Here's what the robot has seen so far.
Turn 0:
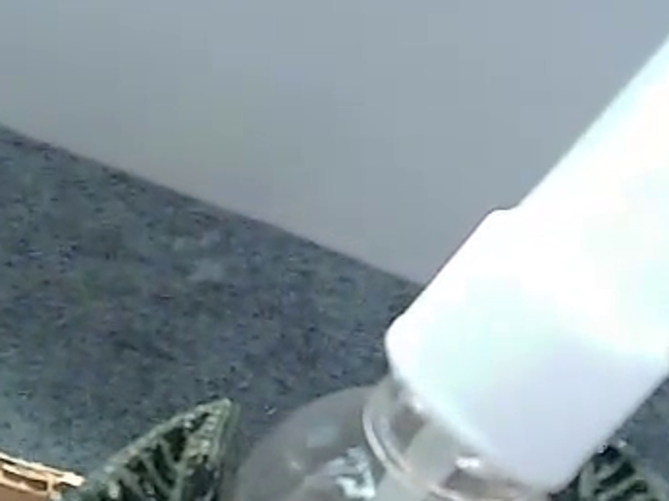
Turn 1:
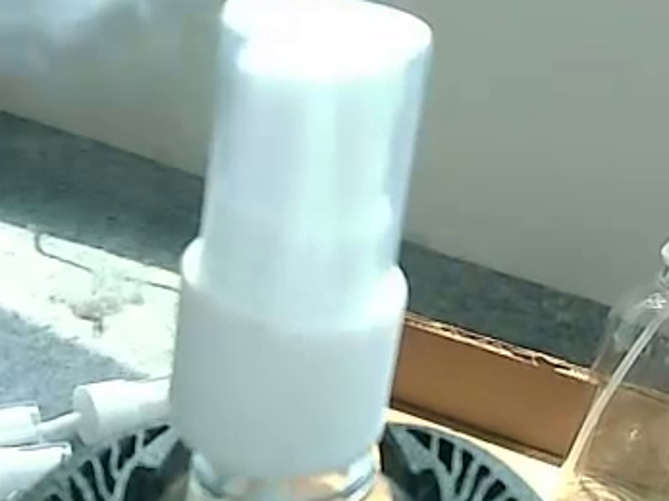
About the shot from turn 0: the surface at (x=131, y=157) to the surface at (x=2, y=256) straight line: 5.9 cm
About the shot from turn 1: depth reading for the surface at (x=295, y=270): 8.6 cm
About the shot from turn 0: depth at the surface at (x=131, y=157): 28.1 cm
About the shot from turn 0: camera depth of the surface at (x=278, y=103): 25.9 cm
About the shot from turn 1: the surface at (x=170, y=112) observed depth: 56.5 cm
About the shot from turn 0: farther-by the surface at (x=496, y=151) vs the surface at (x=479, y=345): 16.3 cm
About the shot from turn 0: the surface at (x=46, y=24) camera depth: 26.3 cm
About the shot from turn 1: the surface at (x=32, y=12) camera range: 59.2 cm
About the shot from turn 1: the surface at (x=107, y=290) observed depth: 42.6 cm
